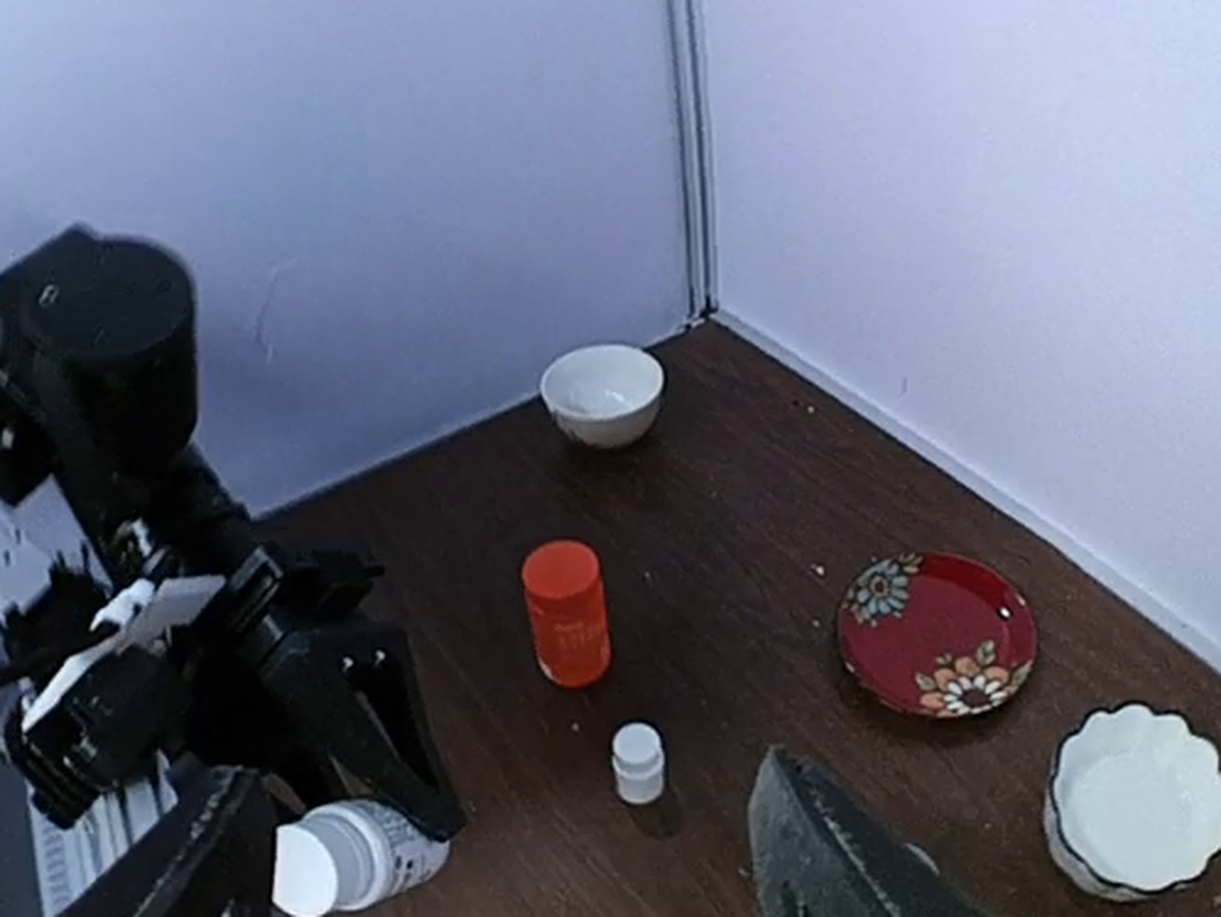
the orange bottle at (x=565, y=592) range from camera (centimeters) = 52.4
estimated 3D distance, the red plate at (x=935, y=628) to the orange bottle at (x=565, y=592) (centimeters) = 29.3
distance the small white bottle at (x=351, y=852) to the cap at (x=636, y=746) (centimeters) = 31.4
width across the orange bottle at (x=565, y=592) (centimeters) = 4.9
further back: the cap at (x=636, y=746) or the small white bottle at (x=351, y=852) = cap
